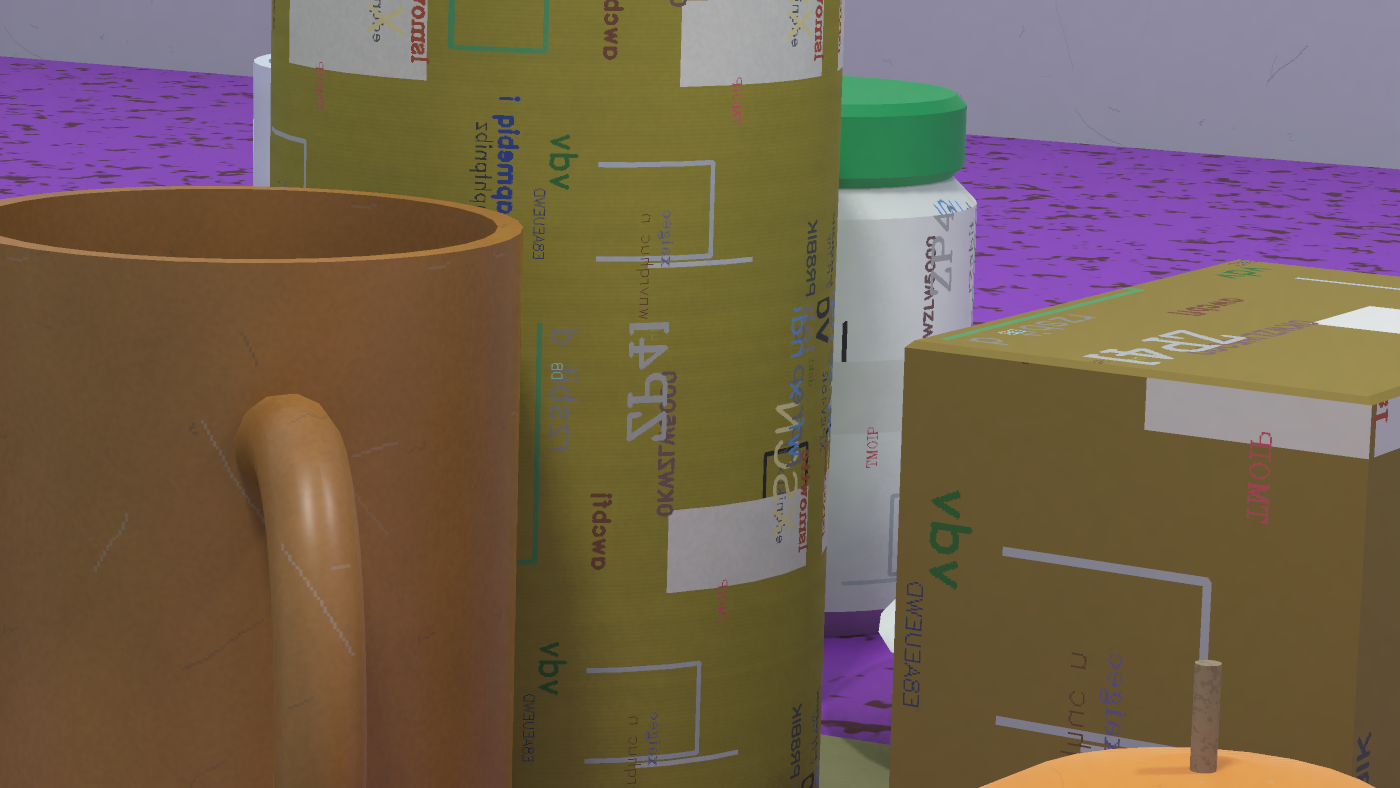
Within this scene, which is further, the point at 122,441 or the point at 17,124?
the point at 17,124

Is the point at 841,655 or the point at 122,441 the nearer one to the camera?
the point at 122,441

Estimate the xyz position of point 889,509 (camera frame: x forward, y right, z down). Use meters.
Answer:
(0.758, 0.034, 0.021)

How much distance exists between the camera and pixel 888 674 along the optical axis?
73.7 cm

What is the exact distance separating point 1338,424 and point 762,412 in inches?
4.17

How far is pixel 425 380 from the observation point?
1.564 feet

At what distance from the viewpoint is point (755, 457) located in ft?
1.783

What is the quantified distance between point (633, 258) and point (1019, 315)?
5.3cm

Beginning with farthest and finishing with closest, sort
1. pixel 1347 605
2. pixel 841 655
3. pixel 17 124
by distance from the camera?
pixel 17 124 → pixel 841 655 → pixel 1347 605

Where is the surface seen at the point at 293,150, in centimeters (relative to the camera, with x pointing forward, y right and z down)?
(54.5, -5.3, -3.2)

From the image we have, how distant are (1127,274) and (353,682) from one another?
0.811 metres

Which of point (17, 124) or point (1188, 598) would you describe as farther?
point (17, 124)

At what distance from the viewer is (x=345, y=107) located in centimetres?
53.4

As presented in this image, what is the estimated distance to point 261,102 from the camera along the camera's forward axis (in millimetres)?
854

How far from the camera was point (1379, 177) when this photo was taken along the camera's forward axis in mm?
1487

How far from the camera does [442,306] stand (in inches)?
18.79

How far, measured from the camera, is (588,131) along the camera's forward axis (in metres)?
0.525

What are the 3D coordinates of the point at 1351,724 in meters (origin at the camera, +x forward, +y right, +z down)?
(0.461, 0.072, 0.036)

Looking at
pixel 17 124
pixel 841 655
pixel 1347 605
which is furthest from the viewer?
pixel 17 124

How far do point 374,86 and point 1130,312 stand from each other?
0.100 metres

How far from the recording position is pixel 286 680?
439mm

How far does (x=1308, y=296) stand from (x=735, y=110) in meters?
0.076

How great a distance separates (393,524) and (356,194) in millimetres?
63
